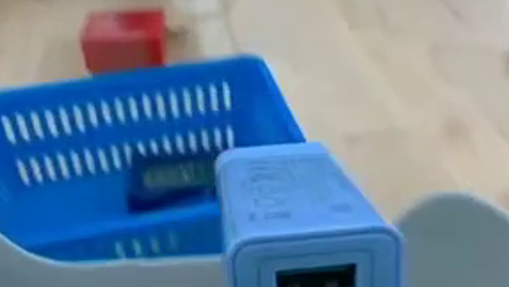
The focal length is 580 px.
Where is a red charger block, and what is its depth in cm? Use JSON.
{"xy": [125, 32], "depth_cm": 38.3}
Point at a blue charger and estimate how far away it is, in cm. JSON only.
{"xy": [314, 250], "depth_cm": 8.2}
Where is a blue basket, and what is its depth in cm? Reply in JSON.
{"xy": [45, 143], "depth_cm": 28.9}
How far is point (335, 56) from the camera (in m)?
0.404
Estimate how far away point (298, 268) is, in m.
0.083
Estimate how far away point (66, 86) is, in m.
0.277
